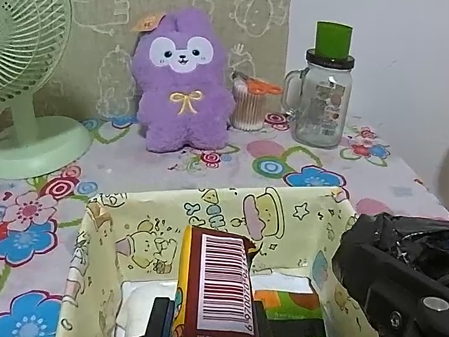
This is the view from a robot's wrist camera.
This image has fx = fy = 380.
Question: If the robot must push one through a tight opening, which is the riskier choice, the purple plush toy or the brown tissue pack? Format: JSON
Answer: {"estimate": "the purple plush toy"}

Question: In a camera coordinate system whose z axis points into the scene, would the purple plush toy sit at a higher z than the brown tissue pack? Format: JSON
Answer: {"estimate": "yes"}

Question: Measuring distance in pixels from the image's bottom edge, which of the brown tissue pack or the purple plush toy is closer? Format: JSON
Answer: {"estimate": "the brown tissue pack"}

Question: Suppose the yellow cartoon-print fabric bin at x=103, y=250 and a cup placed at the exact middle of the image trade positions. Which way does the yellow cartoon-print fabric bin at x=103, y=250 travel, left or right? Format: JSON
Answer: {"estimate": "right"}

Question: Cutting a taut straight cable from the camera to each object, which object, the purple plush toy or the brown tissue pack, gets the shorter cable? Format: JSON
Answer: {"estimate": "the brown tissue pack"}

